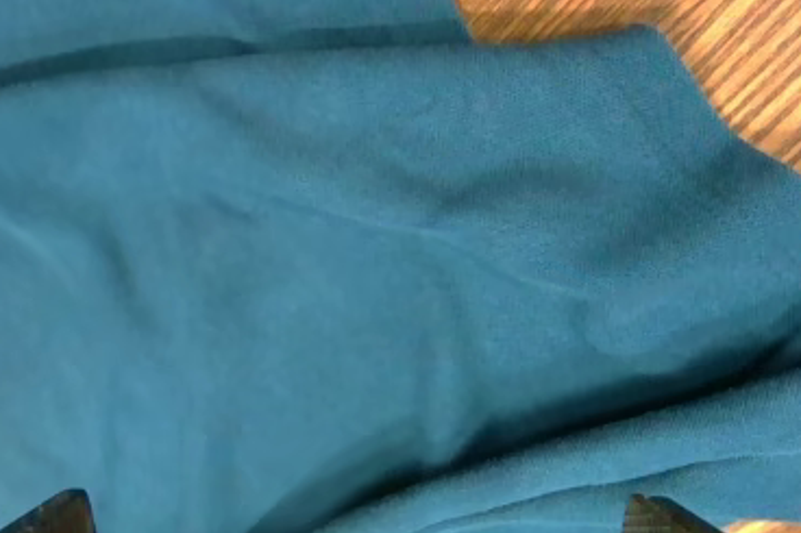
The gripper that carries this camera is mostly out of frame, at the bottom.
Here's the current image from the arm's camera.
Prompt: The gripper needs to line up with the blue fabric at <210, 249>; what side-to-side move does that take?
Response: 0.064 meters to the left

Prompt: In the direction the gripper is pointing, how far off is the blue fabric at <210, 249>?
Response: ~0.178 meters

